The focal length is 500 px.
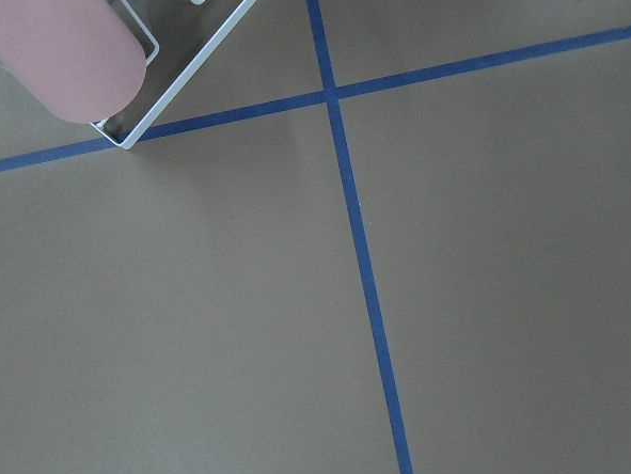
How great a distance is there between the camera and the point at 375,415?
0.391m

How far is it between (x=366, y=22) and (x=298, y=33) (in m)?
0.055

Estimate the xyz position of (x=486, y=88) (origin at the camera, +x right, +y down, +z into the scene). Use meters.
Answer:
(0.135, -0.118, 0.390)

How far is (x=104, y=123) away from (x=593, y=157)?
388 millimetres

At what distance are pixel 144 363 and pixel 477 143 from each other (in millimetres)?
320

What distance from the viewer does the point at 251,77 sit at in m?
0.401

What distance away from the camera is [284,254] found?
15.65 inches

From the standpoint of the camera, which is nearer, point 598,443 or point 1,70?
point 598,443

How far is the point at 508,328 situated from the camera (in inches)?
15.20

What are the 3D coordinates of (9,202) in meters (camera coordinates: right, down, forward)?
(-0.253, -0.029, 0.411)

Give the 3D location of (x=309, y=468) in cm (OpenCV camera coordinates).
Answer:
(-0.5, 18.4, 39.3)

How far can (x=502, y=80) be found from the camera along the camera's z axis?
390 millimetres

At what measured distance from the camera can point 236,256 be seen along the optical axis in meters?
0.400

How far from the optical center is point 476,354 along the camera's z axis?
0.387 meters

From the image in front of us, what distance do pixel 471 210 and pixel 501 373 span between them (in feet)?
0.425

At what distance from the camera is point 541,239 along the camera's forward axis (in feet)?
1.266

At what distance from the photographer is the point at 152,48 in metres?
0.404

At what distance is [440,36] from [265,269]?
0.232 meters

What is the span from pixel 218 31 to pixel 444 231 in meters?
0.239
